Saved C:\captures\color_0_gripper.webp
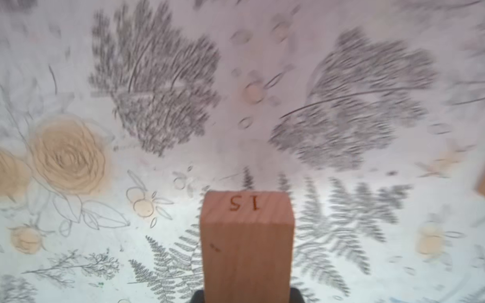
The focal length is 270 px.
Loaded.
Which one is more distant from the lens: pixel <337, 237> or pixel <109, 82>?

Pixel <337, 237>

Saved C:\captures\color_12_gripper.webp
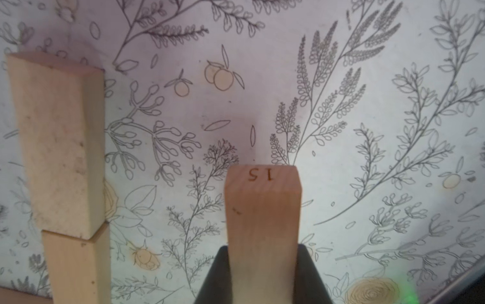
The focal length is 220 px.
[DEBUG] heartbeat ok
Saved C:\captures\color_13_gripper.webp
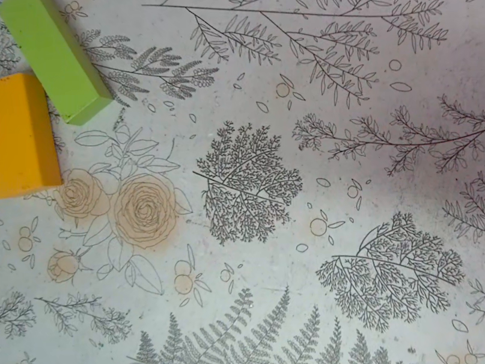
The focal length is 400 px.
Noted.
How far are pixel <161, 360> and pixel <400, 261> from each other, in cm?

14 cm

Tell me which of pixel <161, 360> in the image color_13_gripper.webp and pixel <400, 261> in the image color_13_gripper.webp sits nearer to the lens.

Pixel <400, 261> in the image color_13_gripper.webp

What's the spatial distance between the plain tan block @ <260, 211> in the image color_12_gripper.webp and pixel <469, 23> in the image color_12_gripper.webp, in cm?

11 cm

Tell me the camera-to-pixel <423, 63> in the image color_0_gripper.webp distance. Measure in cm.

12 cm

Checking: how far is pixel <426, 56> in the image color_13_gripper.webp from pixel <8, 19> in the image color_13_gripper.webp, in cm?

23 cm

